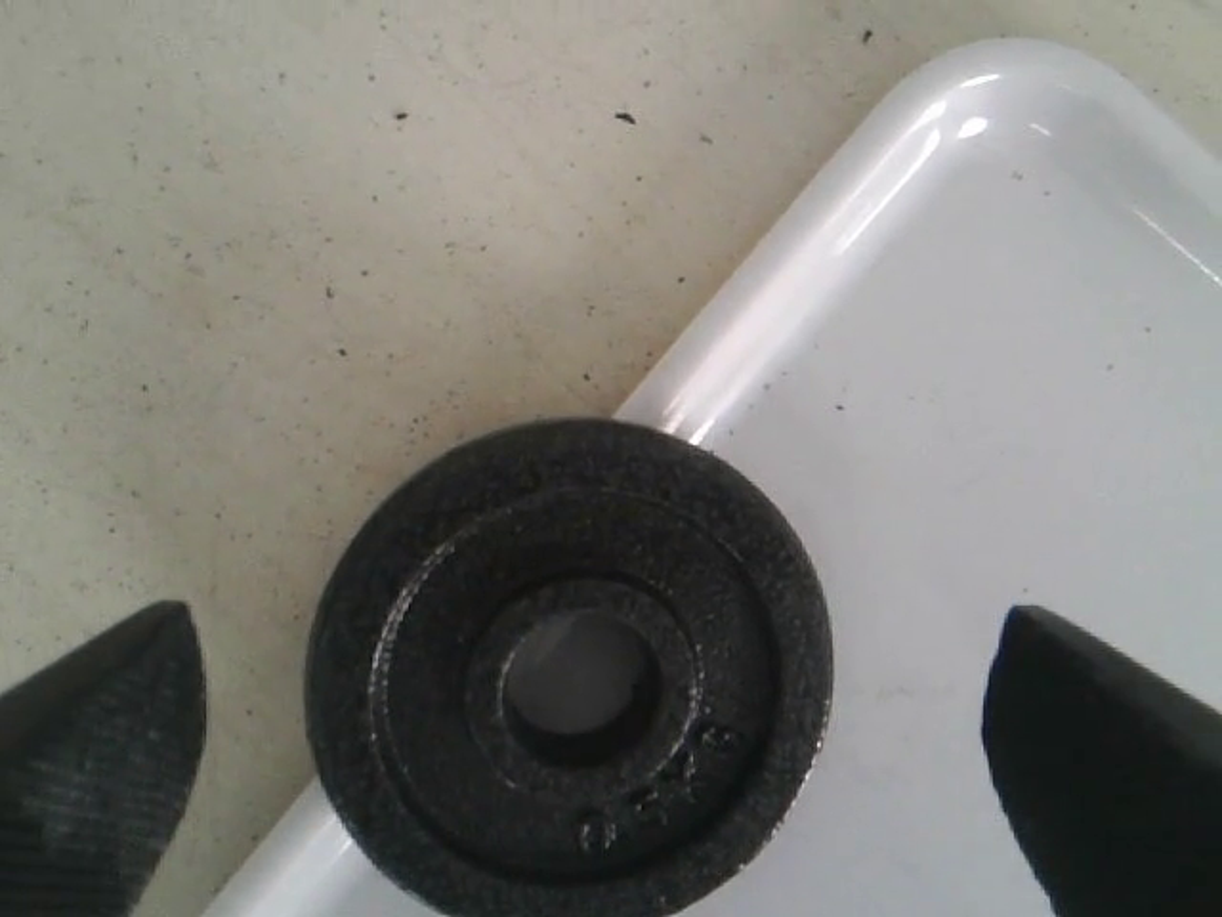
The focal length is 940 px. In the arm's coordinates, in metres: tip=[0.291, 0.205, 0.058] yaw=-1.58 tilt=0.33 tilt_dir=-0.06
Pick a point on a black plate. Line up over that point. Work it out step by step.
Black plate: pixel (575, 679)
Spot straight below the gripper: (595, 601)
Gap right in the image ≈ -0.003 m
Gap up in the image ≈ -0.018 m
Image right, in the arm's axes = (cos(yaw), sin(yaw)) = (cos(-1.58), sin(-1.58)) = (-0.009, -1.000)
Image up, in the arm's axes = (-sin(yaw), cos(yaw)) = (1.000, -0.009)
Move = gap right × image right + gap up × image up = -0.003 × (-0.009, -1.000) + (-0.018) × (1.000, -0.009) = (-0.018, 0.003) m
Target = tip + move = (0.291, 0.205) + (-0.018, 0.003) = (0.273, 0.208) m
Length of the move = √((-0.018)² + 0.003²) = 0.018 m
Lined up to begin with (within 0.02 m)? 0.018 < 0.02, so yes
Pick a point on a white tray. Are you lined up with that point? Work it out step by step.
White tray: pixel (993, 381)
Spot straight below the gripper: (595, 601)
Gap right in the image ≈ 0.079 m
Gap up in the image ≈ 0.040 m
Image right, in the arm's axes = (cos(yaw), sin(yaw)) = (cos(-1.58), sin(-1.58)) = (-0.009, -1.000)
Image up, in the arm's axes = (-sin(yaw), cos(yaw)) = (1.000, -0.009)
Move = gap right × image right + gap up × image up = 0.079 × (-0.009, -1.000) + 0.040 × (1.000, -0.009) = (0.039, -0.079) m
Target = tip + move = (0.291, 0.205) + (0.039, -0.079) = (0.330, 0.126) m
Length of the move = √(0.039² + (-0.079)²) = 0.088 m
Lined up (within 0.02 m)? 0.088 ≥ 0.02, so no
